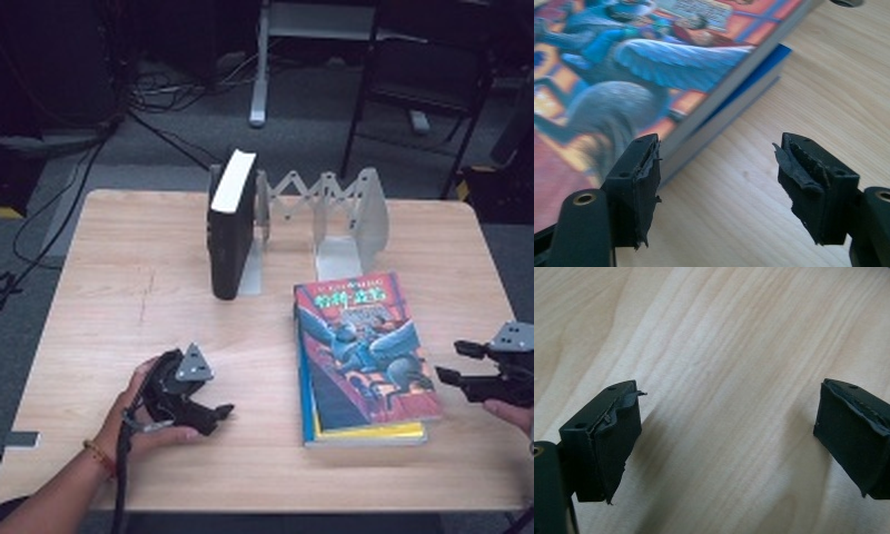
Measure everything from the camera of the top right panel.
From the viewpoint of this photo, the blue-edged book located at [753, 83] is 19.0 cm away.
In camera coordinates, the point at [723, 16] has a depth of 17.1 cm.
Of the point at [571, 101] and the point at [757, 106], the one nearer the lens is the point at [571, 101].
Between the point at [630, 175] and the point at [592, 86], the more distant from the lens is the point at [592, 86].
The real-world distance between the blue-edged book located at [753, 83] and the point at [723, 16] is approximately 5.3 cm.
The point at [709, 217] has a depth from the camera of 16.6 cm.
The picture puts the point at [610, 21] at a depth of 17.2 cm.
